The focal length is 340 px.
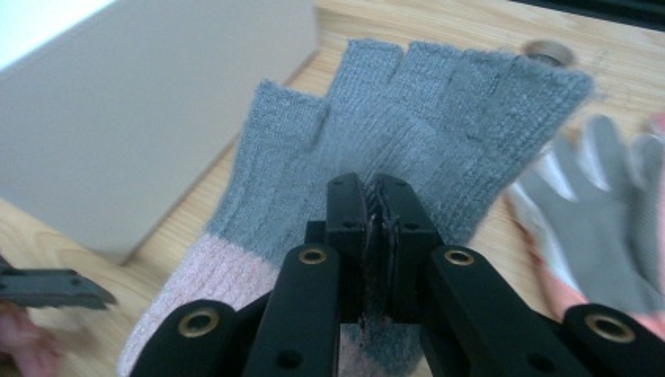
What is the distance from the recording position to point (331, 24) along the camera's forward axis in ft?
1.303

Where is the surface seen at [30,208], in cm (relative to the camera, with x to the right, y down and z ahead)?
(-15.6, 1.0, 17.5)

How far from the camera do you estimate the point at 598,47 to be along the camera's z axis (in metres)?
0.351

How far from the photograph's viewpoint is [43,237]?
0.259 m

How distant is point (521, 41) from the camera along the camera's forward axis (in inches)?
14.28

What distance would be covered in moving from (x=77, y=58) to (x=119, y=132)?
0.047m

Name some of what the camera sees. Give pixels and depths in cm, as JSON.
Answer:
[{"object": "grey glove", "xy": [408, 134], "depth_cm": 10.6}]

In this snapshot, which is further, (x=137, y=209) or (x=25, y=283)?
(x=137, y=209)

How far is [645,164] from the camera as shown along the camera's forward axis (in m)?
0.233

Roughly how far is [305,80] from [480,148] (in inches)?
10.80

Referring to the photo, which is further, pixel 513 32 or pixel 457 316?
pixel 513 32

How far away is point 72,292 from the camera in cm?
14.5

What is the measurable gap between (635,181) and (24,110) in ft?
1.151

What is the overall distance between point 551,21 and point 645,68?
4.13 inches

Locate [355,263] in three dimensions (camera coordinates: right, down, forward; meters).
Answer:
(0.005, 0.016, 0.075)

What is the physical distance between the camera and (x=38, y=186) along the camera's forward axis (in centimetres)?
17.3

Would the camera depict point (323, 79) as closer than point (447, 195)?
No

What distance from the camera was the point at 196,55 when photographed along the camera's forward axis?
0.226m
